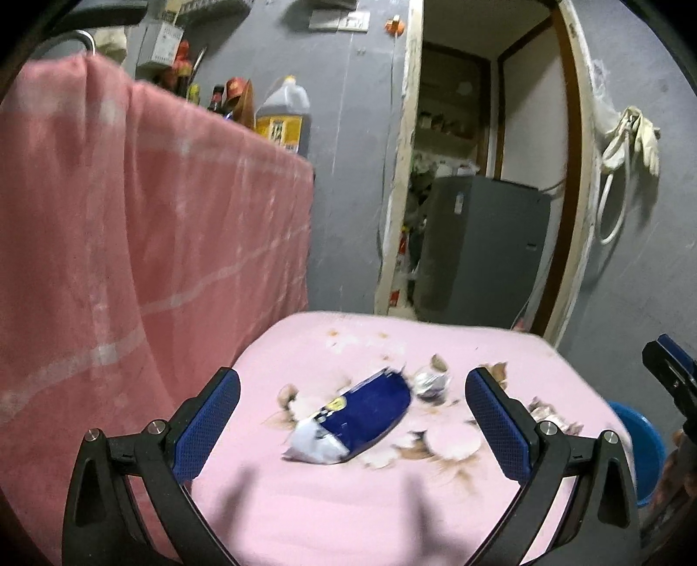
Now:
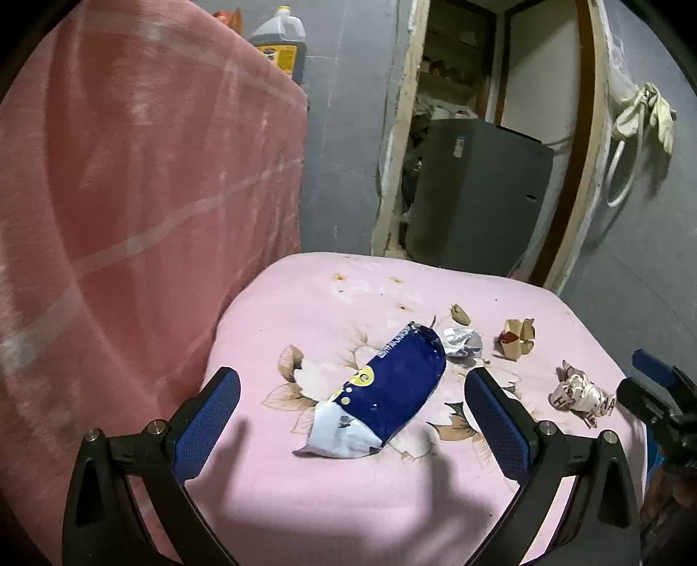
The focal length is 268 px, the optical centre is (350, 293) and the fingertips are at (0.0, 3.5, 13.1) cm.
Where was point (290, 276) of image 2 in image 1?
[292, 331]
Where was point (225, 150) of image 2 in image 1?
[240, 228]
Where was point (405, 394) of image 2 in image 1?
[373, 420]
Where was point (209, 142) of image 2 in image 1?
[227, 224]
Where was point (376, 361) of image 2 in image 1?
[349, 394]
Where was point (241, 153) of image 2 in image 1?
[253, 229]
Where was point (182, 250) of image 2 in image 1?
[207, 306]
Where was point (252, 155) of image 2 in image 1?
[262, 229]
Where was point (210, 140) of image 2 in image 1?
[228, 222]
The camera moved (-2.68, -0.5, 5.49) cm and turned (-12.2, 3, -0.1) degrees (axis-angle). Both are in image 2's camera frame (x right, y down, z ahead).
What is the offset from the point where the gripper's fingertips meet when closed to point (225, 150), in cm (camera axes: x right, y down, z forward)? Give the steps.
Match in image 1: (240, 228)
Lens distortion: too large to triangulate
Depth ≈ 17.2 cm
Right of the camera ≈ -9.9 cm
Down from the camera ≈ -11.3 cm
Offset = (right, down, depth) − fingertips = (-9.9, -11.3, 17.2) − (0.0, 3.5, 13.1) = (-9.9, -14.8, 4.1) cm
Would closing now pinch that exact spot? no
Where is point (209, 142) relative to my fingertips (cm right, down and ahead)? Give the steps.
Match in image 1: (227, 224)
Lens distortion: too large to triangulate
Depth ≈ 14.4 cm
Right of the camera ≈ -9.7 cm
Down from the camera ≈ -10.4 cm
Offset = (right, down, depth) − fingertips = (-9.7, -10.4, 14.4) − (0.0, 3.5, 13.1) = (-9.7, -13.9, 1.3) cm
Would closing now pinch that exact spot? no
